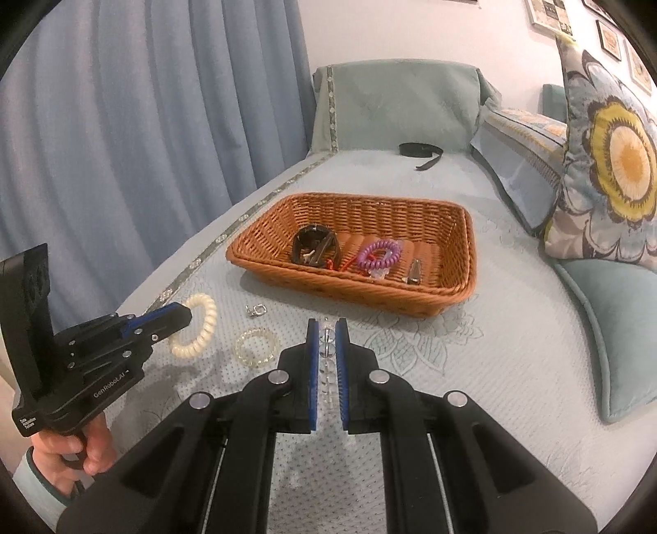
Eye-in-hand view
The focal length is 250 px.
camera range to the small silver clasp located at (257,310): 300 mm
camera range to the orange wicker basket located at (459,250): 253 mm
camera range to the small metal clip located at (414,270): 291 mm
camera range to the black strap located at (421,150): 878 mm
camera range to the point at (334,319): 274 mm
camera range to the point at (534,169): 380 mm
